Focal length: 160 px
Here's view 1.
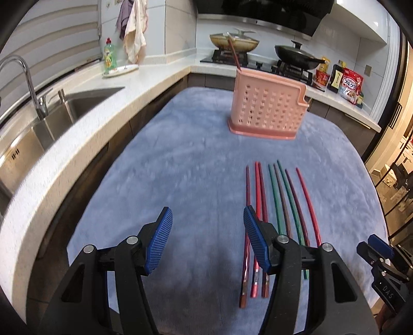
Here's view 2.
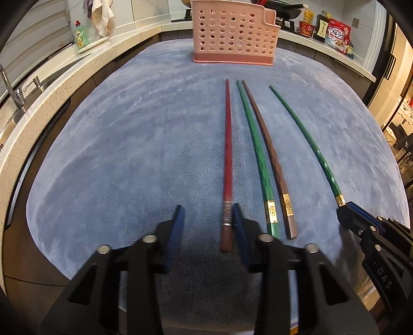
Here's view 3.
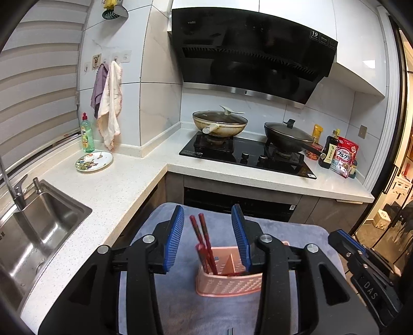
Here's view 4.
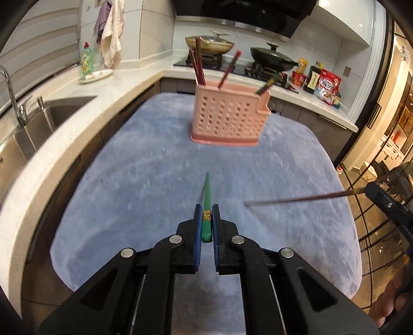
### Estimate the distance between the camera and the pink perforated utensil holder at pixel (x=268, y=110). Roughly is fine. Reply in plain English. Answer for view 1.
The pink perforated utensil holder at pixel (x=268, y=110) appears at a camera distance of 317 mm.

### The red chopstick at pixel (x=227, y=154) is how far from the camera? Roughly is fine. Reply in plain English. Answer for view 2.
The camera's distance to the red chopstick at pixel (x=227, y=154) comes out to 152 mm.

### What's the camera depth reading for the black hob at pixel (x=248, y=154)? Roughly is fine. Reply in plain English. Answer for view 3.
The camera depth at the black hob at pixel (x=248, y=154) is 795 mm.

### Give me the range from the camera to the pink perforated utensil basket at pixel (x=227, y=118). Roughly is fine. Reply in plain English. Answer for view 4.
The pink perforated utensil basket at pixel (x=227, y=118) sits 351 mm from the camera.

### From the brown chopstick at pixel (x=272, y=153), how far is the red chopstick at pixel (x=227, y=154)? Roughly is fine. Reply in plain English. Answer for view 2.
Measured point to point, the brown chopstick at pixel (x=272, y=153) and the red chopstick at pixel (x=227, y=154) are 46 mm apart.

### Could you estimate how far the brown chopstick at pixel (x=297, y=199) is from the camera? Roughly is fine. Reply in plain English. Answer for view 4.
The brown chopstick at pixel (x=297, y=199) has a depth from the camera of 315 mm.

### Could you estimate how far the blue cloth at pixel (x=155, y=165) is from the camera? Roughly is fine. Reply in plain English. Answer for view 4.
Measured from the camera, the blue cloth at pixel (x=155, y=165) is 319 mm away.

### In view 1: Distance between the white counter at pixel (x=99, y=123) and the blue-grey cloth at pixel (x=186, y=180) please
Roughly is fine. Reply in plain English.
The estimated distance from the blue-grey cloth at pixel (x=186, y=180) to the white counter at pixel (x=99, y=123) is 226 mm.

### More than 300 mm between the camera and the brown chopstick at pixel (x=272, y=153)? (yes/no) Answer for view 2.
no

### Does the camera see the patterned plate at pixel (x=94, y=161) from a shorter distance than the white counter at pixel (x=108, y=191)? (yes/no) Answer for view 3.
no

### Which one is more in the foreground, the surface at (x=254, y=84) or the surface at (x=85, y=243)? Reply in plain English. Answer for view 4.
Of the surface at (x=254, y=84) and the surface at (x=85, y=243), the camera is closer to the surface at (x=85, y=243).

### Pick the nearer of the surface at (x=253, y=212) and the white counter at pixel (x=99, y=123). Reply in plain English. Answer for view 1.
Between the surface at (x=253, y=212) and the white counter at pixel (x=99, y=123), the lens is nearest to the surface at (x=253, y=212).

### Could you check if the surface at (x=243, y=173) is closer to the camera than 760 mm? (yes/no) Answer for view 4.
yes

